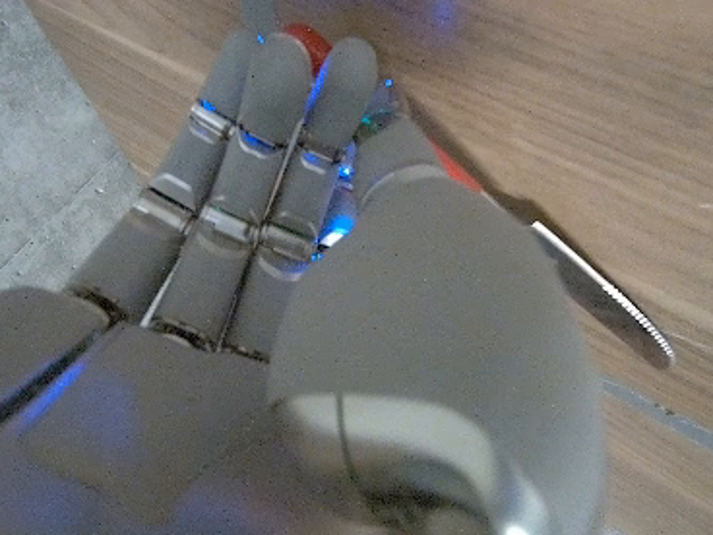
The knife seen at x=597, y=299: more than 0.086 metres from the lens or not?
Yep
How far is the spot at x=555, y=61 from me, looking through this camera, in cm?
12.6 centimetres
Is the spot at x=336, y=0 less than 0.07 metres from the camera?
Nope
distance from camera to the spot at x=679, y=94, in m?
0.117 metres
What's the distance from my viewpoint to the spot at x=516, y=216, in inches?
7.2 inches
